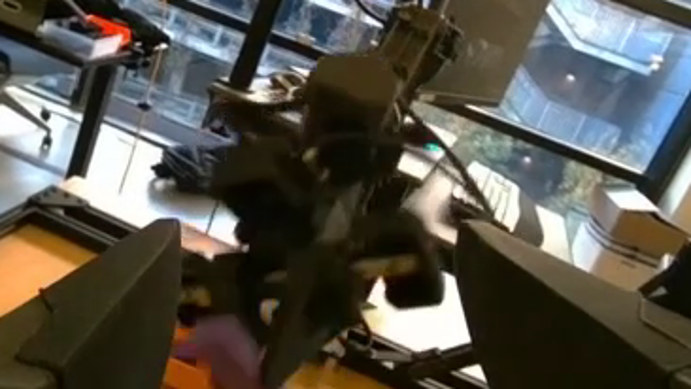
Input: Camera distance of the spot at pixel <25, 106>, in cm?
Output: Depth: 311.1 cm.
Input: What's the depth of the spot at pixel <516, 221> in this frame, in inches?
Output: 52.7 in, roughly.
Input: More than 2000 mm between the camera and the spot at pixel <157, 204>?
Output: Yes.
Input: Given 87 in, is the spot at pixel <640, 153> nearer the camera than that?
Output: No.
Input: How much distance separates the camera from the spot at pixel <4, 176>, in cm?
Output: It's roughly 262.7 cm from the lens.
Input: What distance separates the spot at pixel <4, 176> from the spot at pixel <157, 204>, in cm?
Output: About 71.8 cm, straight-line.
